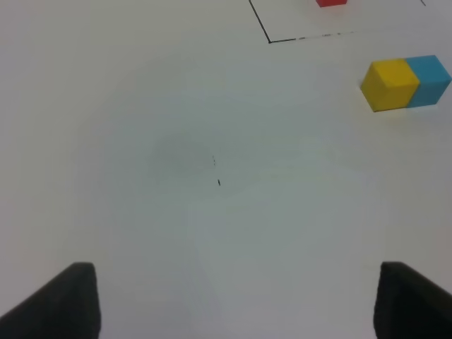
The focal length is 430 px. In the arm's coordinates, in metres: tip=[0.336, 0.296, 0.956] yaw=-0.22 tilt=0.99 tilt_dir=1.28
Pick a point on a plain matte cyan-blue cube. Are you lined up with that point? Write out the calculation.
Plain matte cyan-blue cube: at (432, 74)
Spot straight below the gripper: below the picture
Error right in the picture ≈ 0.233 m
Error up in the picture ≈ 0.292 m
Picture right, in the arm's axes = (cos(yaw), sin(yaw)) = (cos(-0.22), sin(-0.22)) = (0.976, -0.218)
Picture up, in the arm's axes = (-sin(yaw), cos(yaw)) = (0.218, 0.976)
Move = error right * picture right + error up * picture up = 0.233 * (0.976, -0.218) + 0.292 * (0.218, 0.976) = (0.291, 0.234) m
Goal = tip + move = (0.336, 0.296) + (0.291, 0.234) = (0.627, 0.530) m
Distance to move = sqrt(0.291^2 + 0.234^2) = 0.373 m
Lined up (within 0.02 m)? 0.373 >= 0.02, so no
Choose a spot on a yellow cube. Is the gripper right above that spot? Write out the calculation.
Yellow cube: at (390, 85)
Spot straight below the gripper: below the picture
Error right in the picture ≈ 0.184 m
Error up in the picture ≈ 0.275 m
Picture right, in the arm's axes = (cos(yaw), sin(yaw)) = (cos(-0.22), sin(-0.22)) = (0.976, -0.218)
Picture up, in the arm's axes = (-sin(yaw), cos(yaw)) = (0.218, 0.976)
Move = error right * picture right + error up * picture up = 0.184 * (0.976, -0.218) + 0.275 * (0.218, 0.976) = (0.240, 0.228) m
Goal = tip + move = (0.336, 0.296) + (0.240, 0.228) = (0.576, 0.524) m
Distance to move = sqrt(0.240^2 + 0.228^2) = 0.331 m
Lined up (within 0.02 m)? 0.331 >= 0.02, so no
